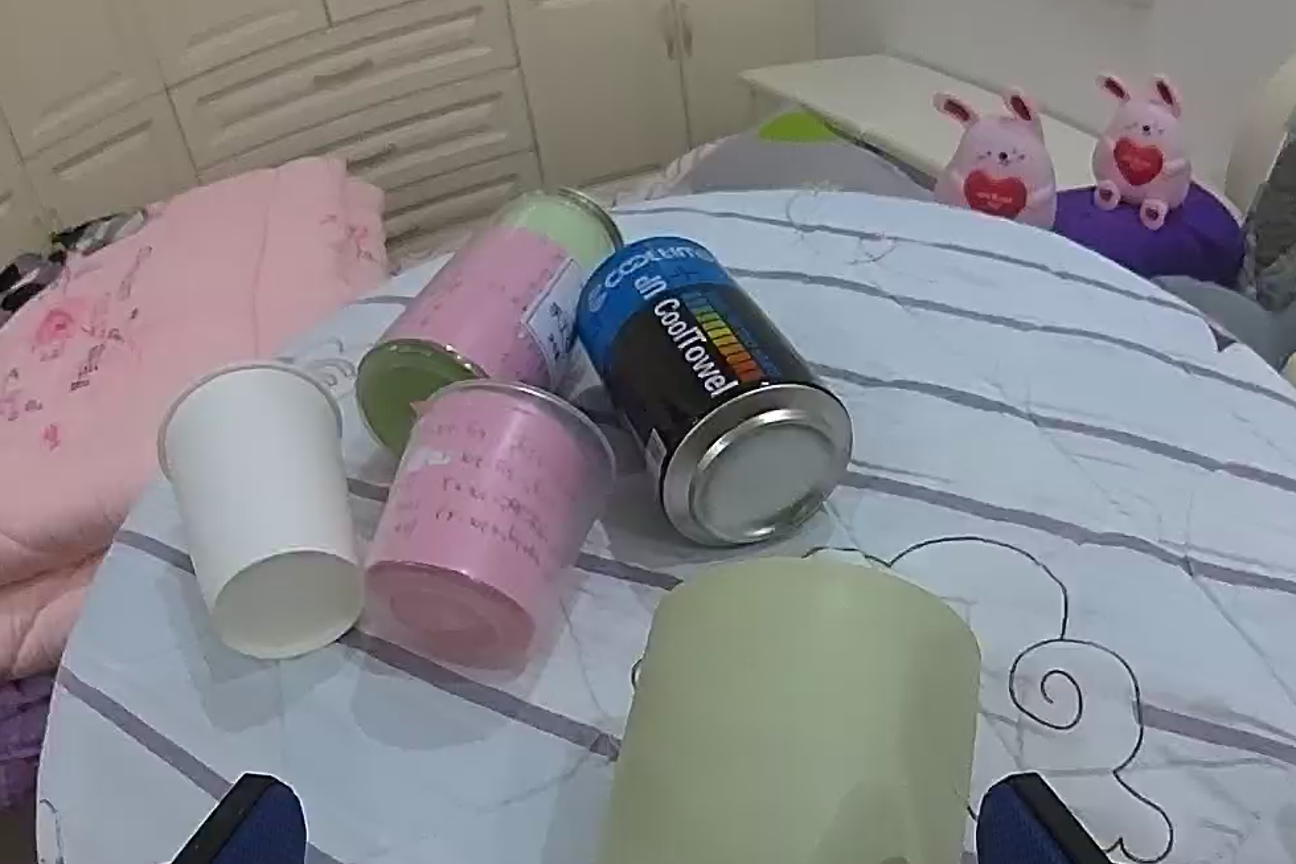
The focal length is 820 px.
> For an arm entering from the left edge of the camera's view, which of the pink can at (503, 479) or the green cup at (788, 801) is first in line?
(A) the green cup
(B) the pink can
(B) the pink can
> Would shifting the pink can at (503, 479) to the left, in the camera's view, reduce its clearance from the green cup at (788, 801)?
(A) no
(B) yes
(A) no
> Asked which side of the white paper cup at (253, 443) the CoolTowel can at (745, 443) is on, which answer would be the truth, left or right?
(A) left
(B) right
(B) right
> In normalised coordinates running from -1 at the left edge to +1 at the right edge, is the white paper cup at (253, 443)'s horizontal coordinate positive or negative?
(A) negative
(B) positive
(A) negative
